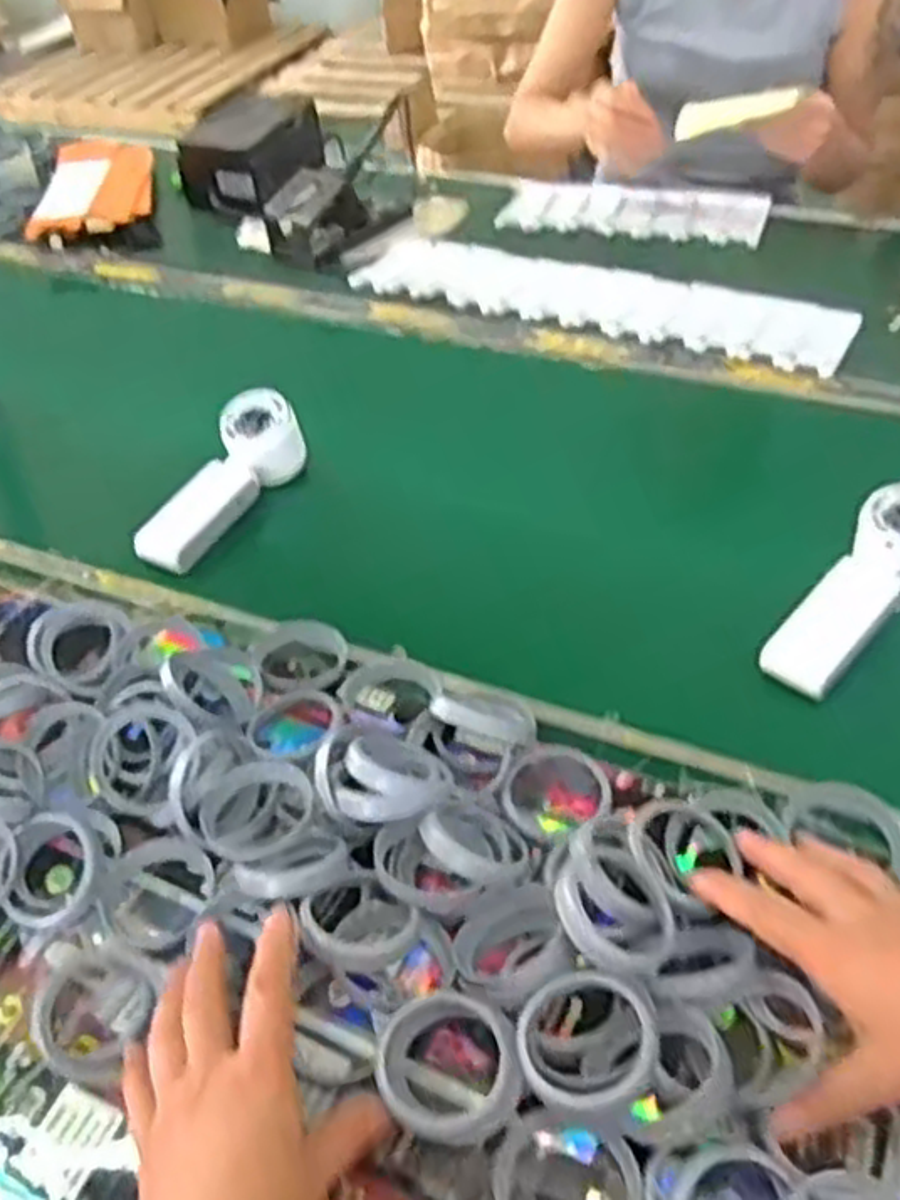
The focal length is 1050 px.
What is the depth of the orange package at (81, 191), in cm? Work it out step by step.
Endpoints: (32, 211), (153, 211)
Actual size ≈ 14.5 cm
Size in pixels = 153 - 32 = 121 px
Distance = focal length × actual size / size in pixels = 1050 × 14.5 / 121 = 125.8 cm
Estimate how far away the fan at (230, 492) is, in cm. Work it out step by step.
Endpoints: (283, 394), (160, 570)
Actual size ≈ 16.5 cm
Size in pixels = √((283 - 160)² + (570 - 394)²) = 215 px
Distance = focal length × actual size / size in pixels = 1050 × 16.5 / 215 = 80.6 cm
